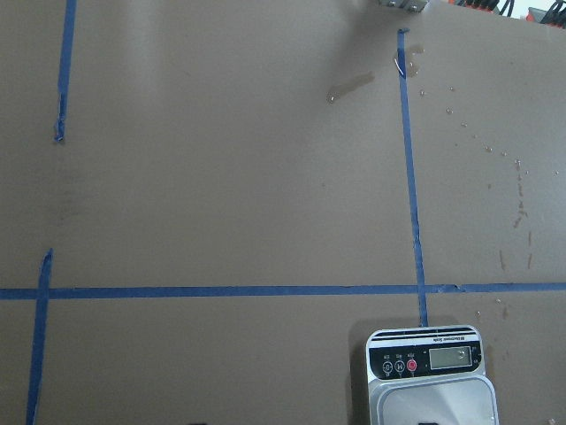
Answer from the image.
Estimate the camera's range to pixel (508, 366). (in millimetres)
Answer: 502 millimetres
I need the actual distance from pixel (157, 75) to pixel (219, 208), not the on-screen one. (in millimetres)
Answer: 160 millimetres
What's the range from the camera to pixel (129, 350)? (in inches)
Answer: 15.3 inches
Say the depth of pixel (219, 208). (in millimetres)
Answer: 439 millimetres
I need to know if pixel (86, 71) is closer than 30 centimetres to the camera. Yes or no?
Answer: no
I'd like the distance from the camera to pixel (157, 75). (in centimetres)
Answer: 44.8 centimetres
